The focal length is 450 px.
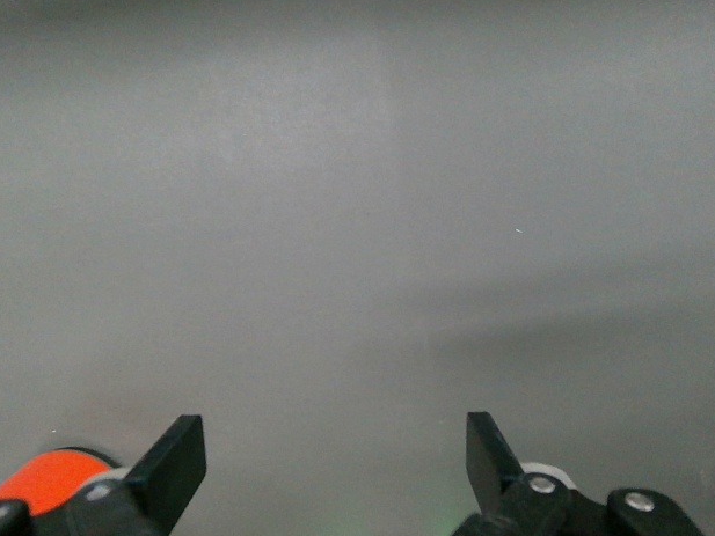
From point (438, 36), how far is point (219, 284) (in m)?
0.416

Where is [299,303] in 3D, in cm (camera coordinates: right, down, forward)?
(-7.7, 4.8, 60.5)

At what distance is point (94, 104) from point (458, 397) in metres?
0.613

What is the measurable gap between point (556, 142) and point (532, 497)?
52.7 cm

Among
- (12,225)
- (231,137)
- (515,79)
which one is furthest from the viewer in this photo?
(12,225)

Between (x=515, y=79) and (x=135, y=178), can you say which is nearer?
(x=515, y=79)

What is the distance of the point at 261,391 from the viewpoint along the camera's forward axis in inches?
24.93

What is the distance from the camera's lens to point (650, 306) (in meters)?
0.571

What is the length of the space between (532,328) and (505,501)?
523mm

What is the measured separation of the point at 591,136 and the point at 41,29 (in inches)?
27.14

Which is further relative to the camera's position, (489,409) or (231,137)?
(489,409)

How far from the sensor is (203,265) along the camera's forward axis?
1.983 ft

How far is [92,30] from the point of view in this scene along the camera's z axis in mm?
558

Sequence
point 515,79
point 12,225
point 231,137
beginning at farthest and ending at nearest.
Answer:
point 12,225 > point 231,137 > point 515,79

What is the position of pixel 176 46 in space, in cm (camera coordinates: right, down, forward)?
(-22.2, -27.2, 55.4)

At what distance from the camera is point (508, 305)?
58.5cm

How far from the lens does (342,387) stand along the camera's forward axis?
0.623 metres

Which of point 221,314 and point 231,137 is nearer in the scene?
point 231,137

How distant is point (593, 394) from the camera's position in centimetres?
59.9

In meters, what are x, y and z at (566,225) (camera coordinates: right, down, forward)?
(0.263, -0.054, 0.560)

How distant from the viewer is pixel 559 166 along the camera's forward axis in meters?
0.548

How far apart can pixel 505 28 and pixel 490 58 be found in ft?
0.121

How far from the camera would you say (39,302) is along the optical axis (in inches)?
24.86
